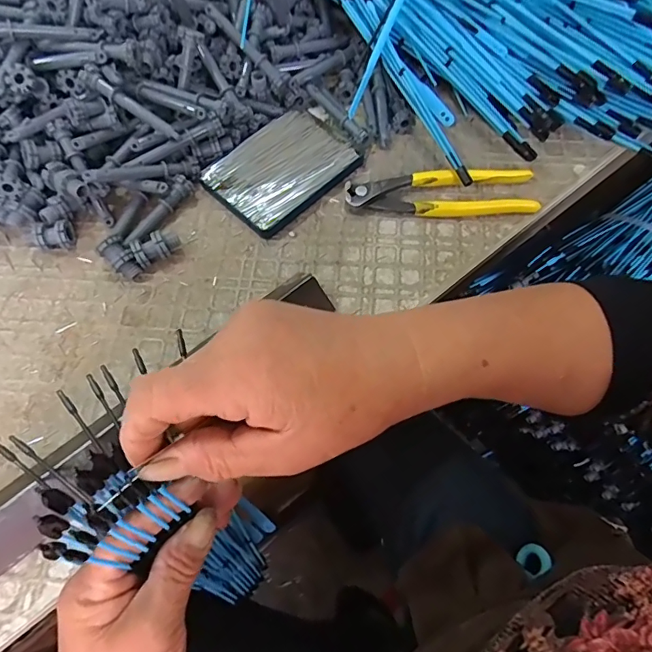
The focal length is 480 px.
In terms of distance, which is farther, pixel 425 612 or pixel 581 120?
pixel 581 120

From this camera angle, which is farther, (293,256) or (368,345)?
(293,256)

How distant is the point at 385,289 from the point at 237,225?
0.145m

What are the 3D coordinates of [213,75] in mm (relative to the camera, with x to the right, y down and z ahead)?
(-105, -236, 460)

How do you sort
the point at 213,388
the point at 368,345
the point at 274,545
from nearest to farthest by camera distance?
the point at 213,388
the point at 368,345
the point at 274,545

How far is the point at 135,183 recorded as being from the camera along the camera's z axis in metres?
0.432

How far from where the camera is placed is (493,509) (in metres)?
0.493

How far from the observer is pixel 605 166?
45.6 centimetres

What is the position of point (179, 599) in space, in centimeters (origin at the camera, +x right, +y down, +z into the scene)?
(-7.0, 13.1, 23.3)

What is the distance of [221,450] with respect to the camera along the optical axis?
0.191 m

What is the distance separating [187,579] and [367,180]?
352mm

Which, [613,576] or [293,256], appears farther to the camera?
[293,256]

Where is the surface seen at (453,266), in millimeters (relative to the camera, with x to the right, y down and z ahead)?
(107, -49, 402)

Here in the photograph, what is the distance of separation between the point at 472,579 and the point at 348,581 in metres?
0.730

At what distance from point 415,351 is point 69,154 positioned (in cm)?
37.9

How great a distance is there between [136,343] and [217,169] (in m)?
0.179

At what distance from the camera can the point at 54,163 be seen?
1.395 ft

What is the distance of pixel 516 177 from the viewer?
434mm

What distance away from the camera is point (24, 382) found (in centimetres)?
37.5

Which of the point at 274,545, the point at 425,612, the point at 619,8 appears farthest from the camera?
the point at 274,545

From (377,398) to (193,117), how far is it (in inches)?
13.76

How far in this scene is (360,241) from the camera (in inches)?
16.47

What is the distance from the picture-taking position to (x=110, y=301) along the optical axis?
40.3 centimetres
